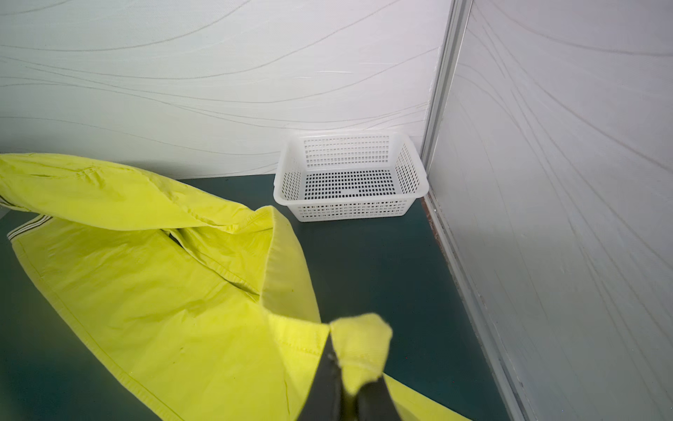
est. distance the surface at 402,337 to the surface at 600,212 = 32 centimeters.
depth to the surface at 314,213 = 56 centimeters.
lens-to-surface at 363,69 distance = 57 centimeters.
the surface at 600,212 depth from viewpoint = 27 centimeters.
Euclidean the surface at 314,213–the surface at 252,41 = 39 centimeters.
depth reading for the surface at 402,337 = 42 centimeters.
depth of the surface at 524,215 = 38 centimeters.
